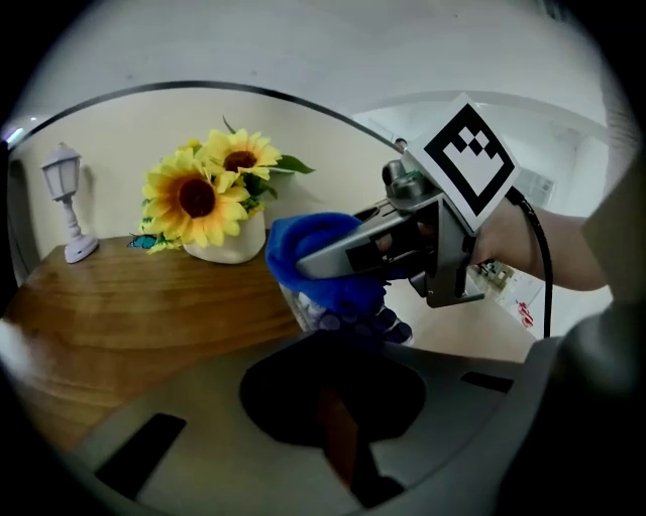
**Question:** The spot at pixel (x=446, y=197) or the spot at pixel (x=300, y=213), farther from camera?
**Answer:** spot at pixel (x=300, y=213)

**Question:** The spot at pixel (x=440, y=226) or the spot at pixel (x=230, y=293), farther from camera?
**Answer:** spot at pixel (x=230, y=293)

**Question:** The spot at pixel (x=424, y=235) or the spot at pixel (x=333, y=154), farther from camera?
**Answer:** spot at pixel (x=333, y=154)

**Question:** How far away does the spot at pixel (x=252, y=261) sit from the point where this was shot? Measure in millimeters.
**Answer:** 211

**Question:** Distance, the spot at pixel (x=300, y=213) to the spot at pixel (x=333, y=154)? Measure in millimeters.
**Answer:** 152

